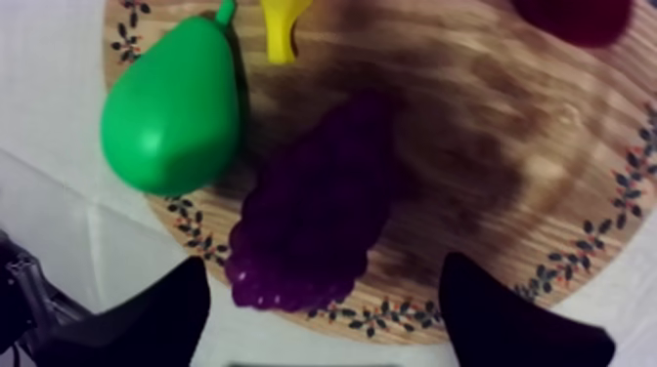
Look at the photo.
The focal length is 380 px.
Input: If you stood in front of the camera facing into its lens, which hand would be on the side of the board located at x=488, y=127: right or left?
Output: left
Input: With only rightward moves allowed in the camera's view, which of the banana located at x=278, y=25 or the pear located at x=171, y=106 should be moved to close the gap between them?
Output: the pear
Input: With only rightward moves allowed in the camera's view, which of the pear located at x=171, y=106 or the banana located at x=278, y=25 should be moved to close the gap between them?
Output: the pear
